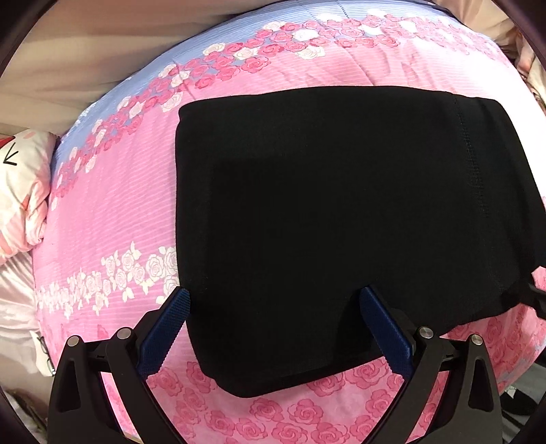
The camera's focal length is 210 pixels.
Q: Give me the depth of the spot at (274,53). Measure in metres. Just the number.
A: 0.201
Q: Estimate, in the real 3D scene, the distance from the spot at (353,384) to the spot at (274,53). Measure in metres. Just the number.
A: 0.356
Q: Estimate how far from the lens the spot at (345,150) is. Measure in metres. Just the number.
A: 0.125
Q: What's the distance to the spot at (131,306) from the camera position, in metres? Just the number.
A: 0.180
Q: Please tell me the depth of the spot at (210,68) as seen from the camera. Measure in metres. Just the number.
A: 0.220
